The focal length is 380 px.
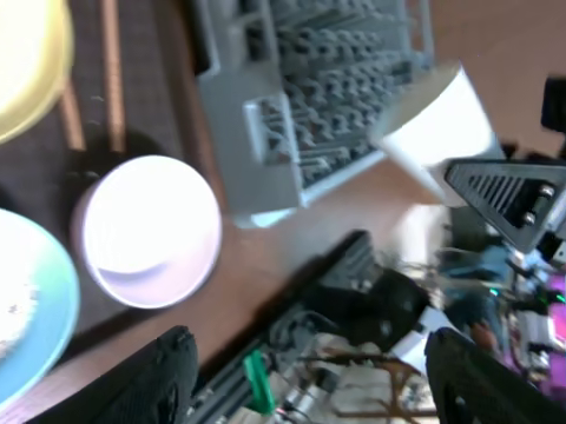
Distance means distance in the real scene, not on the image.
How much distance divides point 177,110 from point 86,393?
1.112 feet

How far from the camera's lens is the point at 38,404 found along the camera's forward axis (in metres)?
0.286

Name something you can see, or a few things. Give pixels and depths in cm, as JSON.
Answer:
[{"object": "white-pink bowl", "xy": [150, 230], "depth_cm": 34.8}]

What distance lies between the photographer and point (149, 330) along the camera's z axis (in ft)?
1.164

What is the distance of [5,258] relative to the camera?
260 millimetres

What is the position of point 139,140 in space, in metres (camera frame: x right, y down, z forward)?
(-0.124, -0.062, 0.342)

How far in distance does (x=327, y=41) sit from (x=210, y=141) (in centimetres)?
26.1

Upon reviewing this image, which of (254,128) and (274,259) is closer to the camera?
(254,128)

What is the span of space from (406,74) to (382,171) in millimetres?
191

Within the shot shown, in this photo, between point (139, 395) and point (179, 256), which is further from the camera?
point (179, 256)

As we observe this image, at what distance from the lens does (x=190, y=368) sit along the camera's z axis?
0.102m

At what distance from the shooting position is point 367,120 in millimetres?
632

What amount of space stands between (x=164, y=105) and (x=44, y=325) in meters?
0.205

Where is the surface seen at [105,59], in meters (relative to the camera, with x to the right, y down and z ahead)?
(-0.143, -0.123, 0.318)

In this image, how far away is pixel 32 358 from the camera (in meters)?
0.251

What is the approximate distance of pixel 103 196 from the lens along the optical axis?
308mm

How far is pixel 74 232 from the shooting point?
0.950 feet

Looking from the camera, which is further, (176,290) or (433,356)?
(176,290)
